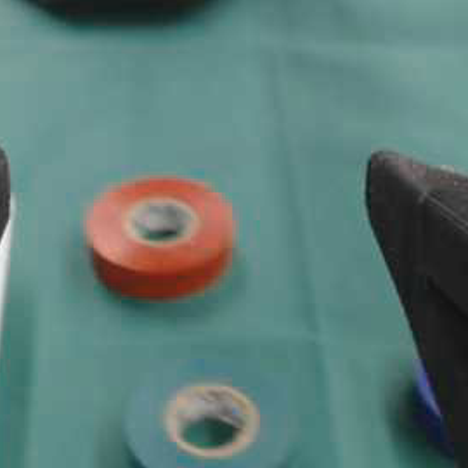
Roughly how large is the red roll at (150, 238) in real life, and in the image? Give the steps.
Actual span ≈ 7.3 cm
Edge pixels: (87, 238), (233, 238)
Apparent span = 233 − 87 = 146 px
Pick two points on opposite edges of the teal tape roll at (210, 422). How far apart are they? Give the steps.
Actual span ≈ 7.0 cm
Edge pixels: (125, 429), (293, 429)
Apparent span = 293 − 125 = 168 px
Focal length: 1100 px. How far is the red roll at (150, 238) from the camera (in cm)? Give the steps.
Depth = focal length × actual span / apparent span = 1100 × 7.3 / 146 = 55.0 cm
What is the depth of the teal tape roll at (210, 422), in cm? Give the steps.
Depth = focal length × actual span / apparent span = 1100 × 7.0 / 168 = 45.8 cm
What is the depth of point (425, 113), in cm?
68.1
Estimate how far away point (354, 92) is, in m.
0.699
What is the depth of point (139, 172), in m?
0.628
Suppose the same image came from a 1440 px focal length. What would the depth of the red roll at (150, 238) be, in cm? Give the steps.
Depth = focal length × actual span / apparent span = 1440 × 7.3 / 146 = 72.0 cm
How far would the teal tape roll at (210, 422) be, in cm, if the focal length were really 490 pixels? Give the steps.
Depth = focal length × actual span / apparent span = 490 × 7.0 / 168 = 20.4 cm
